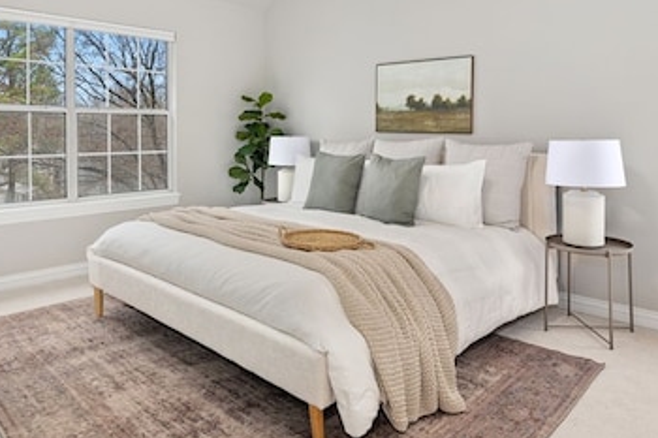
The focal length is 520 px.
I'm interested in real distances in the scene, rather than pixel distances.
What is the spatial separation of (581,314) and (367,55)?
8.88 ft

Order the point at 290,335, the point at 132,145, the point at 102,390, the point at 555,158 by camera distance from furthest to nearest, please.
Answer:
the point at 132,145 > the point at 555,158 > the point at 102,390 > the point at 290,335

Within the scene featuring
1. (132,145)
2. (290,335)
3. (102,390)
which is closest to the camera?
(290,335)

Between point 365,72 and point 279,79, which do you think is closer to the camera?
point 365,72

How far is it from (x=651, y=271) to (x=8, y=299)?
4.37m

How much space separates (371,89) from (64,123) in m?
2.72

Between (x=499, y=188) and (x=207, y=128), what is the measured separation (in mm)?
3071

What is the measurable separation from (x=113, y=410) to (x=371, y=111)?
3.26 metres

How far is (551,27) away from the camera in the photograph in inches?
140

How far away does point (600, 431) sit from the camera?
2.29 metres

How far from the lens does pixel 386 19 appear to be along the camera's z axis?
14.6 feet

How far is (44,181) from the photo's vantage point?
14.0ft

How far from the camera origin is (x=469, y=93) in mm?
4000

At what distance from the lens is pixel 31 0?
3.86m

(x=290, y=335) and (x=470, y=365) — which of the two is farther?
(x=470, y=365)

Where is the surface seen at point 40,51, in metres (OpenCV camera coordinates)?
(-2.42, -1.40, 4.08)

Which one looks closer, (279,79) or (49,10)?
(49,10)

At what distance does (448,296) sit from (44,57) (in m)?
3.76

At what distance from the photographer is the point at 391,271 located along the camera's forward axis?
2.40 m

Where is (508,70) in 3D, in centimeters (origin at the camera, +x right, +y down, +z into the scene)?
(132, -111, 379)

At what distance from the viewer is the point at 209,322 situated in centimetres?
247

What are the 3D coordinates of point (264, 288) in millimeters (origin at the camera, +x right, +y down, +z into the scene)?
(-283, 283, 2245)

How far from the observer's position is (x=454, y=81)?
13.4 ft
